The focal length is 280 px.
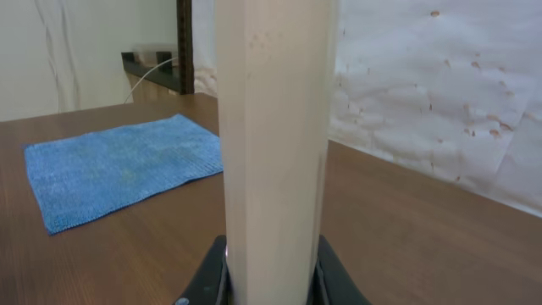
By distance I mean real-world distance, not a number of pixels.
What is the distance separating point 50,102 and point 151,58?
475 mm

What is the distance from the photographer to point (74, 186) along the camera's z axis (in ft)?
1.291

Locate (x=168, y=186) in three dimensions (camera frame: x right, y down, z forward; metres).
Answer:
(-0.148, 0.047, 0.402)

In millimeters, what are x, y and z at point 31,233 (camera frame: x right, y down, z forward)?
(-270, 89, 311)

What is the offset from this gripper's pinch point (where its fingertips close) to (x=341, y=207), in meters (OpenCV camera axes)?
(0.097, 0.041, 0.279)

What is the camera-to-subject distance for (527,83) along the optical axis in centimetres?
35.4

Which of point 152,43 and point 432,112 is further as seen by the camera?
point 152,43

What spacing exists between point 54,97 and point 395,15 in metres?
1.388

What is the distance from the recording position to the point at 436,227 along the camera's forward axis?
13.57 inches

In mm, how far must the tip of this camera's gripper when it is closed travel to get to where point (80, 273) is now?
262

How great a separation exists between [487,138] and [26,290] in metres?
0.570

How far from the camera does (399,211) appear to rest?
372 millimetres

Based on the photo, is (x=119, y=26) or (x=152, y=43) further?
(x=152, y=43)

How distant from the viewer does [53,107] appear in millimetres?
1223

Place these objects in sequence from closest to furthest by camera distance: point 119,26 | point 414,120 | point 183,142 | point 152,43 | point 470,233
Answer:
1. point 470,233
2. point 414,120
3. point 183,142
4. point 119,26
5. point 152,43

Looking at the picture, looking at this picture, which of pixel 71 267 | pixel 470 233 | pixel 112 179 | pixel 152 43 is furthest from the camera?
pixel 152 43

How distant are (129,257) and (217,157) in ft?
0.772

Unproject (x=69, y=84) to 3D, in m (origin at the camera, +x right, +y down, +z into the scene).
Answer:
(-0.898, -0.316, 1.232)

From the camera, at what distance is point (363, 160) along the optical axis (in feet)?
1.665

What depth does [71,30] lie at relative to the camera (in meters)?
1.171

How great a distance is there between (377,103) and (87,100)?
4.354 ft

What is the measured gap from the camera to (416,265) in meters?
0.290

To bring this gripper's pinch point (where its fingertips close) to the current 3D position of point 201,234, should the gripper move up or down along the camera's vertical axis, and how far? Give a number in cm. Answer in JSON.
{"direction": "down", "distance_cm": 6.2}

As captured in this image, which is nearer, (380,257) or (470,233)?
(380,257)

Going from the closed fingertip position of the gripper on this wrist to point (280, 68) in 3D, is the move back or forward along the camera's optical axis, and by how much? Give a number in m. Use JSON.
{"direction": "back", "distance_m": 0.047}

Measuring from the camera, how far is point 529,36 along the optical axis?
0.343 metres

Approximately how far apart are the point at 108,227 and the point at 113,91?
1.241m
